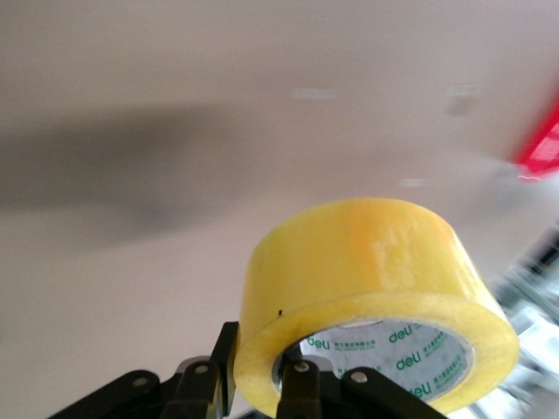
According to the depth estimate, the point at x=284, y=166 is 12.8 inches from the camera.
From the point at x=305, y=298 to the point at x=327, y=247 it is 0.8 inches.
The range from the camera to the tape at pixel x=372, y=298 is 4.0 inches.
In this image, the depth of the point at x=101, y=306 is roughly 12.7 inches.
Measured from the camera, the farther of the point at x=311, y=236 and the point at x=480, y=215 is the point at x=480, y=215.
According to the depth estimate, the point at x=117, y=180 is 9.7 inches from the camera.
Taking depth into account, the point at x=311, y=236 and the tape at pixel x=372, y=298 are 1.3 inches apart.
